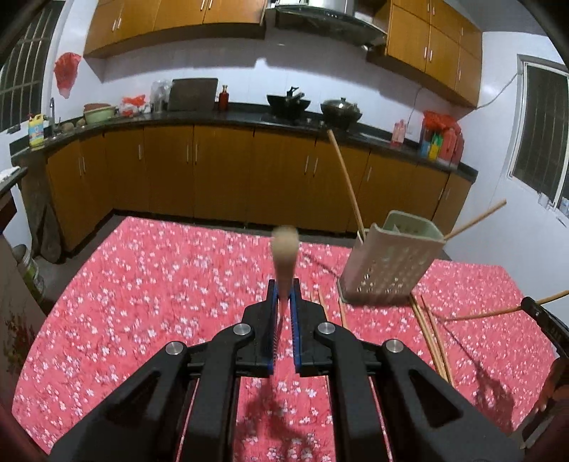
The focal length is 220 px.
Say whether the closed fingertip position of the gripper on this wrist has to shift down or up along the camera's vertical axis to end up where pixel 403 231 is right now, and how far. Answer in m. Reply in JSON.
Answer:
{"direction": "up", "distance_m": 0.034}

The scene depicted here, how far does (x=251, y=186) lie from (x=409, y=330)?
4.176ft

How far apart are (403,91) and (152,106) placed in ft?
7.434

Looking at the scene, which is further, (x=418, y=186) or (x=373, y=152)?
(x=418, y=186)

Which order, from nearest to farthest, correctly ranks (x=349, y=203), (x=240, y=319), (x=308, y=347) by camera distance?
(x=308, y=347) < (x=240, y=319) < (x=349, y=203)

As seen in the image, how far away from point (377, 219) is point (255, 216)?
0.923 m

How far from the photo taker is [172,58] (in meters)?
1.271

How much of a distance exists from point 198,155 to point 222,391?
141.4 cm

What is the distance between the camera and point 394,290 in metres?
0.318

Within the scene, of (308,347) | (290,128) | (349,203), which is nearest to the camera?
(308,347)

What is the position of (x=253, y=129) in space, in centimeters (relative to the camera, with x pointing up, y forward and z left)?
(60.6, 120.2, 18.4)

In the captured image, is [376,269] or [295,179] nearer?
[376,269]

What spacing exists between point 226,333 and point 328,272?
0.329m

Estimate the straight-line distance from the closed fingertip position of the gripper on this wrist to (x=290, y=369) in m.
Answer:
0.159

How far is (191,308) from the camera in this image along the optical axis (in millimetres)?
272

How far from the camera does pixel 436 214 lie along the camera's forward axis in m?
1.587

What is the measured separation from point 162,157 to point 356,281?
141.1 cm

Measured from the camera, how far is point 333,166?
1.358 m

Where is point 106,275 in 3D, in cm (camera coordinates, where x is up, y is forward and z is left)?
(-7.4, 26.9, 29.2)

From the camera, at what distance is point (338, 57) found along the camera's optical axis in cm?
137.7

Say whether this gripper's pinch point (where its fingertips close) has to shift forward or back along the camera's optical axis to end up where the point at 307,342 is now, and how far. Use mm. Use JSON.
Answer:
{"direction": "back", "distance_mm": 58}

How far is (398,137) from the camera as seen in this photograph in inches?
65.75

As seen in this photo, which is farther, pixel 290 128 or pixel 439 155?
pixel 439 155

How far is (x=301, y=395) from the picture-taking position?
0.195m

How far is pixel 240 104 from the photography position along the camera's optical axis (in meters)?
1.567

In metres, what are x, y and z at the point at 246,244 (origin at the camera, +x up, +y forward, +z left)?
(-0.025, 0.411, 0.070)

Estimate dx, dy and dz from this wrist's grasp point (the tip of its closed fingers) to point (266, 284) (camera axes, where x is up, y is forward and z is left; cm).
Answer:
(-4.9, 20.7, 2.7)
